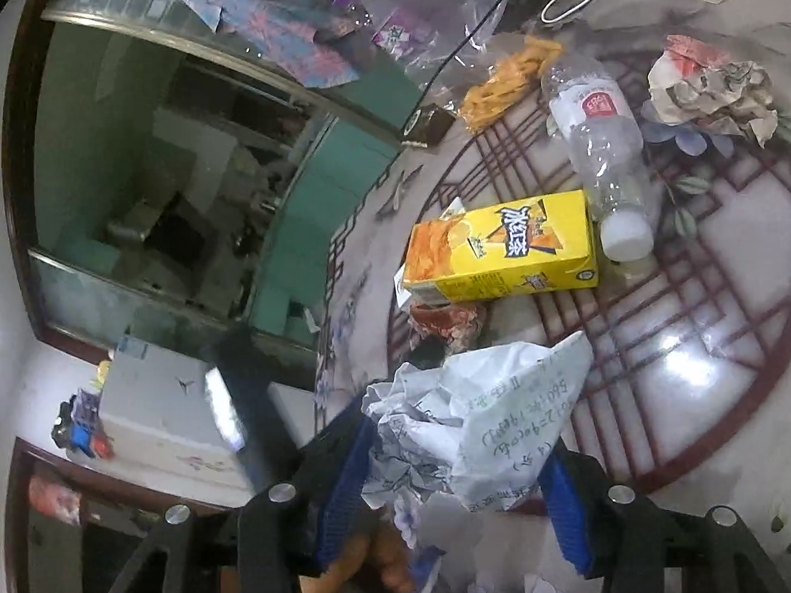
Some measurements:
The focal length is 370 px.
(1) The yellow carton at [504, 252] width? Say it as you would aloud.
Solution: Six centimetres
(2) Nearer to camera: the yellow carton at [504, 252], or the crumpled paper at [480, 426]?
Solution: The crumpled paper
